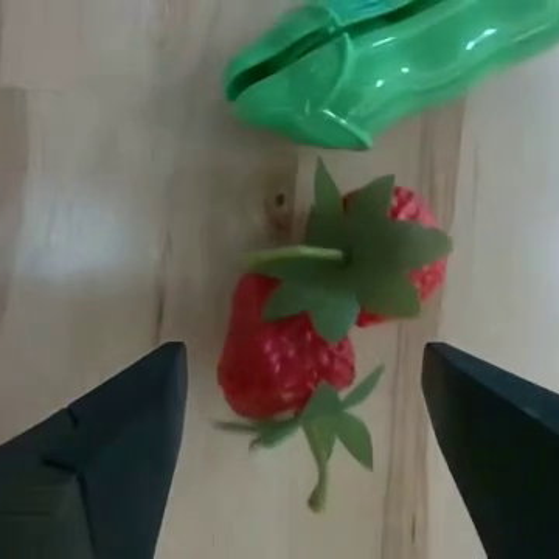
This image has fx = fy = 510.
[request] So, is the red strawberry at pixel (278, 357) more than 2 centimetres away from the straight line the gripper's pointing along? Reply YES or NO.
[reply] NO.
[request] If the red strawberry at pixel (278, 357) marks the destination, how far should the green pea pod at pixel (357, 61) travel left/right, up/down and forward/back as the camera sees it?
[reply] Left: 1.6 centimetres, then down: 6.3 centimetres, then forward: 0.9 centimetres.
